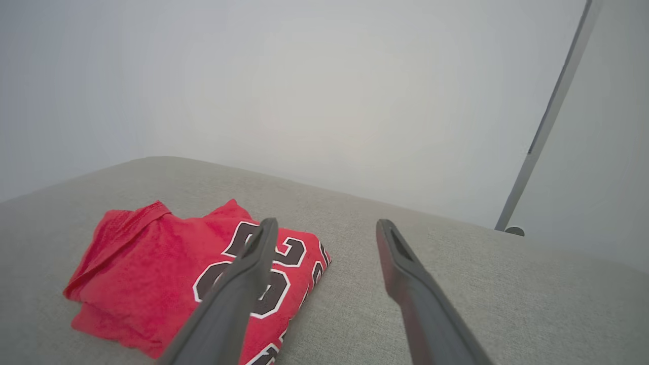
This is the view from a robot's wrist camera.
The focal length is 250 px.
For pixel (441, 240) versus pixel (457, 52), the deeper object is pixel (457, 52).
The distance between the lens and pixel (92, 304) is 20.5 centimetres.
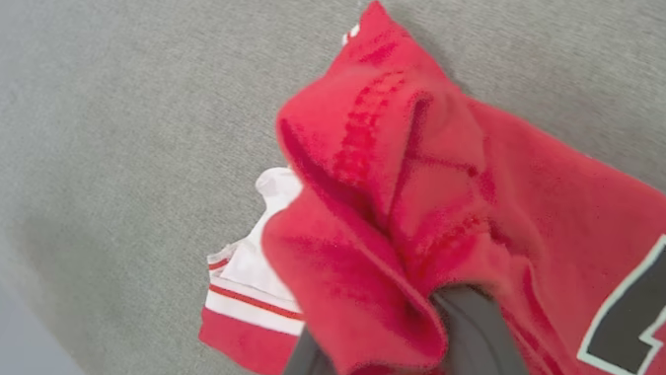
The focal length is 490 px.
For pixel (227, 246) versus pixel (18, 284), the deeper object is pixel (18, 284).
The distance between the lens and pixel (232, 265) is 27.3 centimetres.
